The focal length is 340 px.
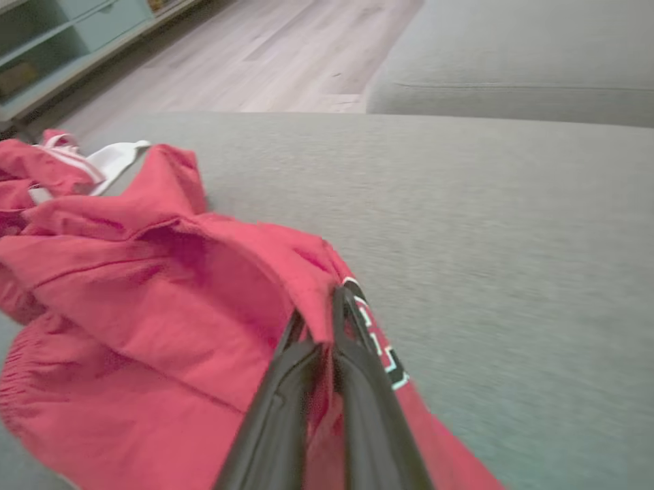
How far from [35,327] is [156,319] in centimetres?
6.6

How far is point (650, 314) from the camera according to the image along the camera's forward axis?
144 mm

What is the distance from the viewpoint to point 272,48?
5.512ft

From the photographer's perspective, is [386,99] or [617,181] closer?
[617,181]

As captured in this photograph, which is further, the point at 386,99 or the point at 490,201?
the point at 386,99

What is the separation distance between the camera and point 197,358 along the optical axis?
158 millimetres

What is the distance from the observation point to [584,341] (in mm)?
143

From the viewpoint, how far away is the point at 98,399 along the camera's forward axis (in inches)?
6.08

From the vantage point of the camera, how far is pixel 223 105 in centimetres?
137.2

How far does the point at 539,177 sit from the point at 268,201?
187 millimetres

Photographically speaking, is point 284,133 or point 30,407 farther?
point 284,133

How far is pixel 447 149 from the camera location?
0.265 m

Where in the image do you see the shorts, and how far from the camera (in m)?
(159,286), 0.173 m

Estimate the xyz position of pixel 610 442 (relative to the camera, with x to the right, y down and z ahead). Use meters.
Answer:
(0.106, 0.074, 0.117)

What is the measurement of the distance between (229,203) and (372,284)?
0.144 m

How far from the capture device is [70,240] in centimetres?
17.1

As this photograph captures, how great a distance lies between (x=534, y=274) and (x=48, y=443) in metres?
0.241

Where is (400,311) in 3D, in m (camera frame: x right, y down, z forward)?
(0.038, 0.035, 0.172)
